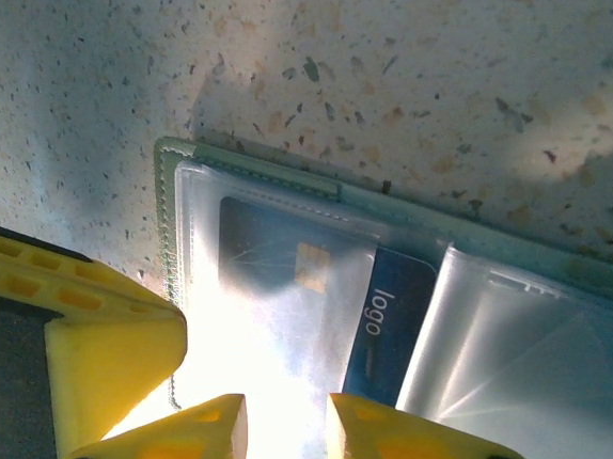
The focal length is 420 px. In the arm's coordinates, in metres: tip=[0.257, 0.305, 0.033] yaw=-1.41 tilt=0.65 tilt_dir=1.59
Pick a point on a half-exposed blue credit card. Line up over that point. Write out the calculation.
Half-exposed blue credit card: at (386, 319)
Spot straight below the gripper: (327, 375)
Offset right in the image ≈ 0.015 m
Offset up in the image ≈ 0.021 m
Image right, in the arm's axes = (cos(yaw), sin(yaw)) = (cos(-1.41), sin(-1.41)) = (0.160, -0.987)
Image up, in the arm's axes = (-sin(yaw), cos(yaw)) = (0.987, 0.160)
Move = offset right × image right + offset up × image up = 0.015 × (0.160, -0.987) + 0.021 × (0.987, 0.160) = (0.023, -0.011) m
Goal = tip + move = (0.257, 0.305) + (0.023, -0.011) = (0.280, 0.294) m
Length of the move = √(0.023² + (-0.011)²) = 0.025 m
Lined up to begin with (within 0.02 m)? 0.025 ≥ 0.02, so no
